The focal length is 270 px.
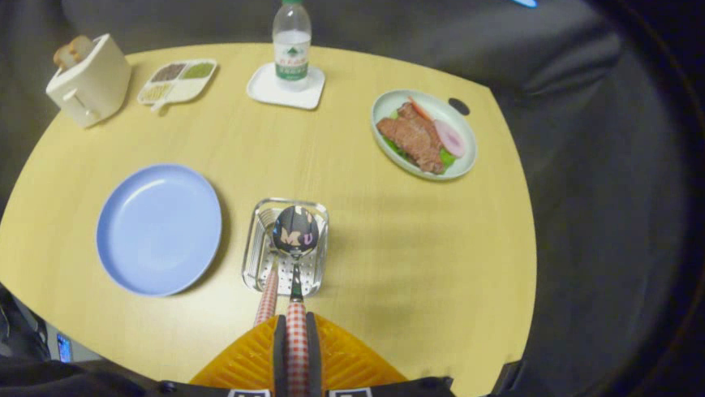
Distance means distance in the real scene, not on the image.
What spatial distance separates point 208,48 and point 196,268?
2.000 ft

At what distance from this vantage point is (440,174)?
0.411 meters

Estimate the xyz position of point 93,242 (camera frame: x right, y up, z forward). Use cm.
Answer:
(-41.3, -7.6, 27.2)

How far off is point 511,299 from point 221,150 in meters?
0.570

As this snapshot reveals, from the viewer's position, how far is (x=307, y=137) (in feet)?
1.387

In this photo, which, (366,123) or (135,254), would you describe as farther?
(366,123)

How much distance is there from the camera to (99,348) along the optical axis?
198 mm

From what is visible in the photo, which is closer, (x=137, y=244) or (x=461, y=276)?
(x=137, y=244)

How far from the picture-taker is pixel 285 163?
0.396 m

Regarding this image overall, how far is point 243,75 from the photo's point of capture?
46.5 cm

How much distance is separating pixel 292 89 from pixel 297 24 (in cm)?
15.1

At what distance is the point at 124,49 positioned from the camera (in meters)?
0.480

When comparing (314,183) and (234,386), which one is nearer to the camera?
(234,386)

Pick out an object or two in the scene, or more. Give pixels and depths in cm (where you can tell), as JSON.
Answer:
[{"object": "wire cutlery holder", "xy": [261, 225]}, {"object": "water bottle", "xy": [292, 46]}, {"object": "spoon", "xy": [294, 229]}, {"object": "round wooden table", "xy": [407, 252], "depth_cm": 37.2}, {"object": "divided snack tray", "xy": [177, 83], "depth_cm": 41.2}, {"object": "fork", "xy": [268, 299]}]

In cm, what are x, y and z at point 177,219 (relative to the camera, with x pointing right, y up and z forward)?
(-24.6, -3.2, 31.7)

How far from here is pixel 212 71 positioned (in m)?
0.438

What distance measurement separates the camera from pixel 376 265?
0.354 metres

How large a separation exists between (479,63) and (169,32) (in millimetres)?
862
